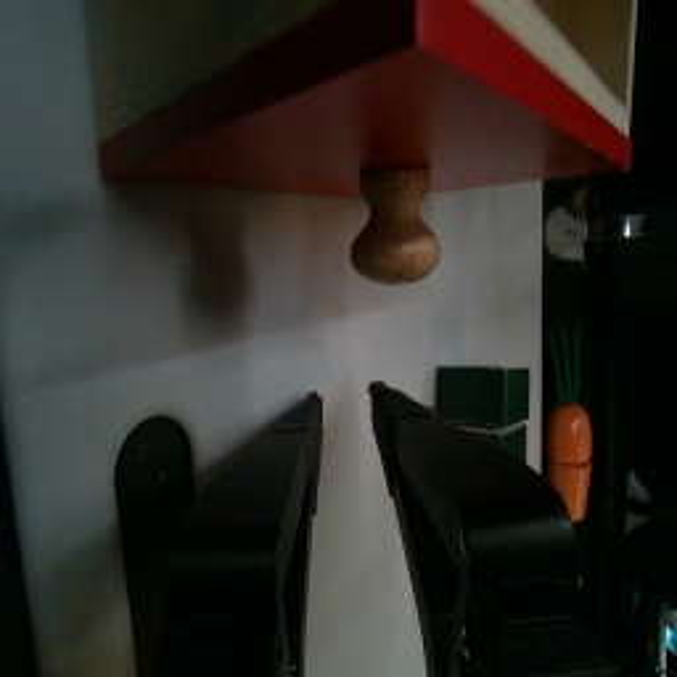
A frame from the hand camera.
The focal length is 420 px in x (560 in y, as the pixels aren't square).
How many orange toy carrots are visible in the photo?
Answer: There is one orange toy carrot visible.
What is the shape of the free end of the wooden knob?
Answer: The free end of the wooden knob is rounded.
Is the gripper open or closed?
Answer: The gripper is open.
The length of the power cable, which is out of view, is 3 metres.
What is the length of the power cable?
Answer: 3 metres
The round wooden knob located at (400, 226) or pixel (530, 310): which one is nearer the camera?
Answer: the round wooden knob located at (400, 226)
